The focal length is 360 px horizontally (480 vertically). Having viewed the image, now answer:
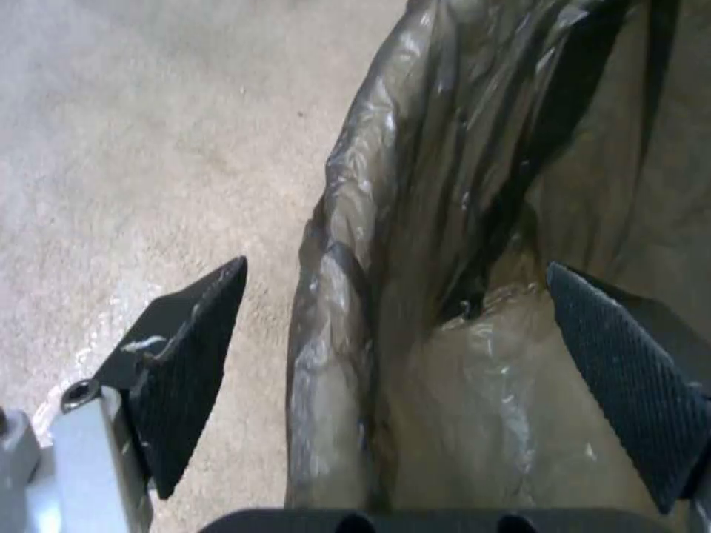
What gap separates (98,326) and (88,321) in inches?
0.42

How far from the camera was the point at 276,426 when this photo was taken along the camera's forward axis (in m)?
0.28

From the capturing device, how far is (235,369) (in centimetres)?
29.6

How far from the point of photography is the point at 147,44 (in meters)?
0.42

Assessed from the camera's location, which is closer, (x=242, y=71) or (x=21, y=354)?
(x=21, y=354)

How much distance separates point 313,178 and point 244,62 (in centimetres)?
14.3

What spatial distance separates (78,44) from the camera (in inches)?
16.56

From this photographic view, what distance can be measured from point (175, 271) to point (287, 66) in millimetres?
208

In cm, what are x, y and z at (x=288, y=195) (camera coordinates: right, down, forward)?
(-6.4, -5.5, 35.1)

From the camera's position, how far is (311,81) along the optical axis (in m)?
0.40

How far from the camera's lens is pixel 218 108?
38.6cm

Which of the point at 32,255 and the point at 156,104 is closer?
the point at 32,255

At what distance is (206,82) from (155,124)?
63 mm

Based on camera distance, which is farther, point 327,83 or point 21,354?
point 327,83

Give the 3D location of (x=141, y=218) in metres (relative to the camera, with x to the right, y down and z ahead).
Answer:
(-0.203, -0.037, 0.344)

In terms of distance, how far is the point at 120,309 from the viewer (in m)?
0.32

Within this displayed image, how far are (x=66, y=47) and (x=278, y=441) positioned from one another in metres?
0.43

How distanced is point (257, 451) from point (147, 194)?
0.22 meters

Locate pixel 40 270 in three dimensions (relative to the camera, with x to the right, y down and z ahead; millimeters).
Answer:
(-287, 0, 329)

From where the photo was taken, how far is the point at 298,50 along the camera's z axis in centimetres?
41.3

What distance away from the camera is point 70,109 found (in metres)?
0.39
